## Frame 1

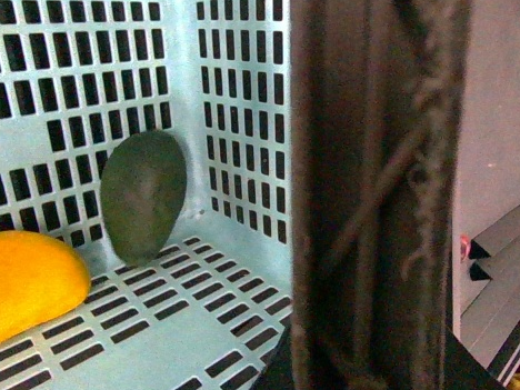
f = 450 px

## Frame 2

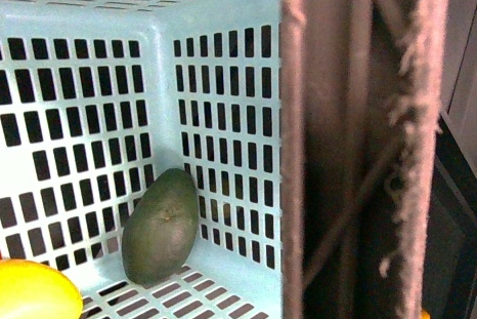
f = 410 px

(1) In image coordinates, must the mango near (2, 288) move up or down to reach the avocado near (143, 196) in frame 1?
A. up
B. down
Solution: A.
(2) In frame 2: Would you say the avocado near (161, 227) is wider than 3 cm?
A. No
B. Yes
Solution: B.
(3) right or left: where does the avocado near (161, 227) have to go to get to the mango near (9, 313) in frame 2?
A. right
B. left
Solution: B.
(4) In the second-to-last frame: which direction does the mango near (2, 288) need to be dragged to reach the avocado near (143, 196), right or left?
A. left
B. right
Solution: B.
